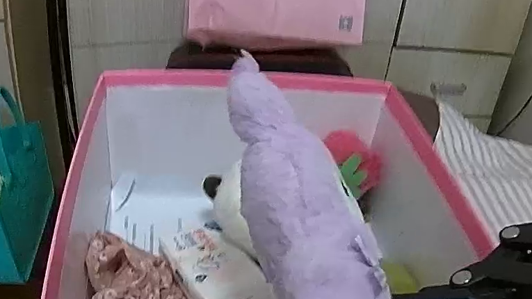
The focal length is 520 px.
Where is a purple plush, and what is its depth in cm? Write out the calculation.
Location: (320, 257)
Opposite edges: (255, 247), (351, 212)
Span in the image = √((351 − 255)² + (247 − 212)²) = 102 px
Real span ≈ 3.1 cm
Distance from the camera = focal length × real span / span in the image = 520 × 3.1 / 102 = 15.8 cm
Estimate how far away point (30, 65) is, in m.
1.033
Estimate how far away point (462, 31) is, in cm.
115.3
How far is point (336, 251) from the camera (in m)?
0.151
